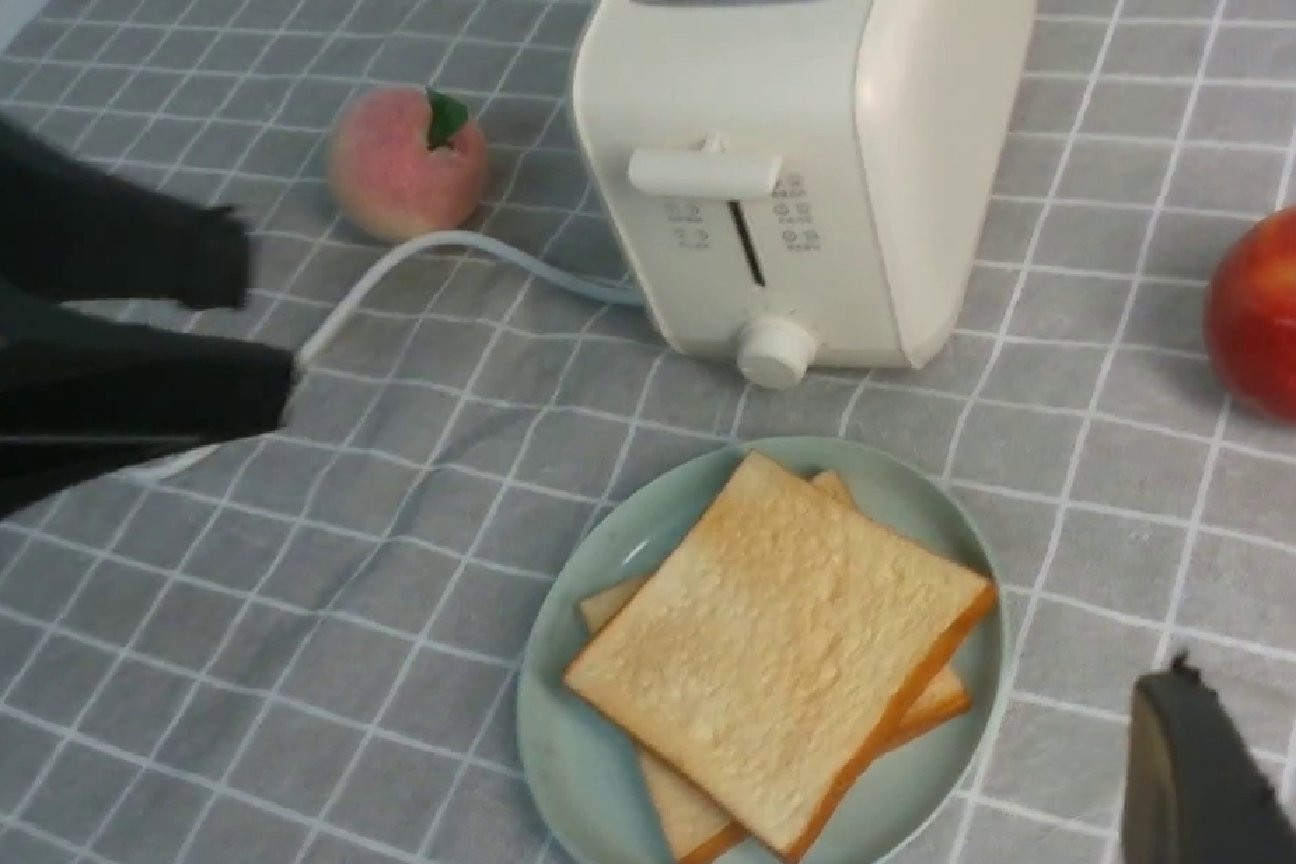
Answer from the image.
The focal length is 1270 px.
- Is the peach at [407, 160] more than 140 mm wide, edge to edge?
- No.
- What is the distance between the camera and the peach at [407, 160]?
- 62.4 cm.
